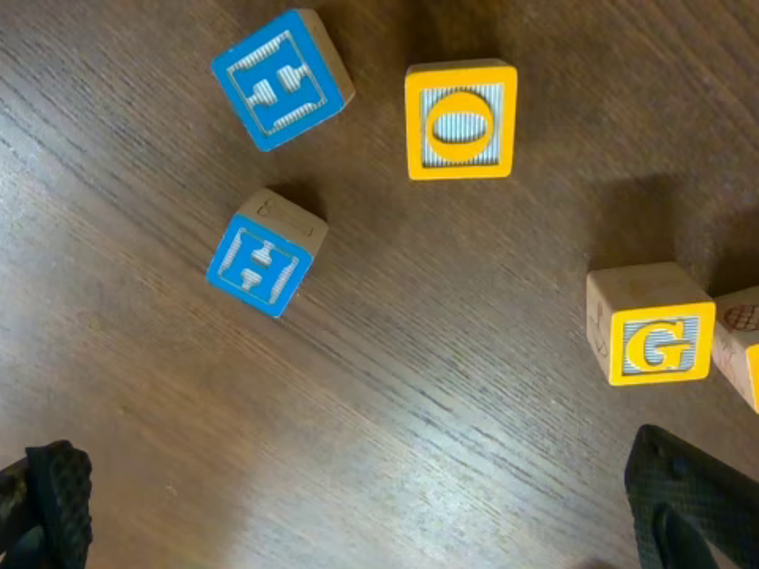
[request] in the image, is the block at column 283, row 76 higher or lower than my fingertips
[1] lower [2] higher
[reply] 2
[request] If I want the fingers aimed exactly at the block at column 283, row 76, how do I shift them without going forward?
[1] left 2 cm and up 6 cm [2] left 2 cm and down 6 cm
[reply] 1
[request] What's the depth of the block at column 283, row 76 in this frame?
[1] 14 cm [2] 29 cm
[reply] 1
